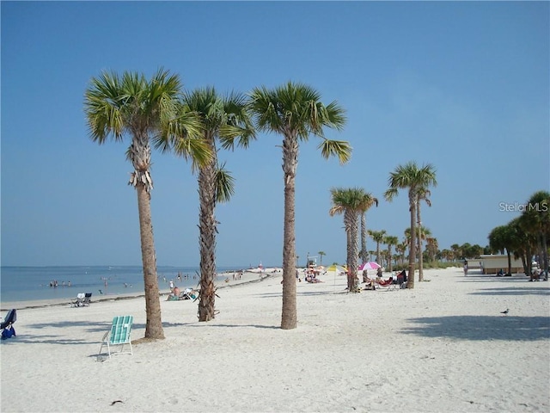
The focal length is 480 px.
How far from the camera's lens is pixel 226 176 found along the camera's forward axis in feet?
56.3

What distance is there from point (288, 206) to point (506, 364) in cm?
740

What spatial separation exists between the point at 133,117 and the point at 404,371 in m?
8.64

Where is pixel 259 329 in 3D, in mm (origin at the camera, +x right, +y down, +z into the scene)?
(-461, 3551, 14039)

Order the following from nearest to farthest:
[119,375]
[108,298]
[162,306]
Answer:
[119,375]
[162,306]
[108,298]

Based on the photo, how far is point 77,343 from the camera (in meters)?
12.7

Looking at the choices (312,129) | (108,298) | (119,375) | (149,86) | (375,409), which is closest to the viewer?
(375,409)

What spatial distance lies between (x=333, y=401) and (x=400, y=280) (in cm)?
2448

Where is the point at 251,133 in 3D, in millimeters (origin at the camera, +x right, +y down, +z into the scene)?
(-754, -2318, 15453)

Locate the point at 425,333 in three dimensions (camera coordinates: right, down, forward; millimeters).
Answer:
(3714, 3122, 11922)

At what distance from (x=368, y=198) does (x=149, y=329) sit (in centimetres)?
2012

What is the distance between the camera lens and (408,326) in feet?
43.7

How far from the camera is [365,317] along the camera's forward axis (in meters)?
15.7

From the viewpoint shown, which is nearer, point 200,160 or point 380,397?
point 380,397

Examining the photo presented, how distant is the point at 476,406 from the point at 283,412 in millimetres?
2443

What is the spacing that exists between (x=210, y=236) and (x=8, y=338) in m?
6.65

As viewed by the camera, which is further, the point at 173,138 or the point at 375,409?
the point at 173,138

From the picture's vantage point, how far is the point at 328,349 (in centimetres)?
1041

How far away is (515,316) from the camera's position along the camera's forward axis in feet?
47.5

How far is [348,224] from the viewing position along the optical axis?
3025cm

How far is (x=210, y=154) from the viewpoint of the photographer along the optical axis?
521 inches

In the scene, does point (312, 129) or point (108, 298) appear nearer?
point (312, 129)

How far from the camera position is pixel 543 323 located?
1257 centimetres
